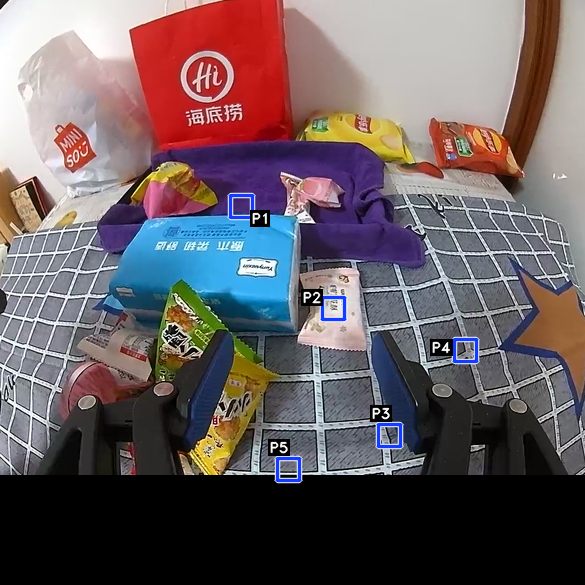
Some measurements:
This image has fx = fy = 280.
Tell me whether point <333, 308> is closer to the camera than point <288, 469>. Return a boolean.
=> False
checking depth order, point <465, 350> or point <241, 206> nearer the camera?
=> point <465, 350>
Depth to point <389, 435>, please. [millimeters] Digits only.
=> 140
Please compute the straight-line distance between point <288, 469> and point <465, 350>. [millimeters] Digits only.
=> 163
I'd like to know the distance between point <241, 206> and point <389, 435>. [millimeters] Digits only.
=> 291
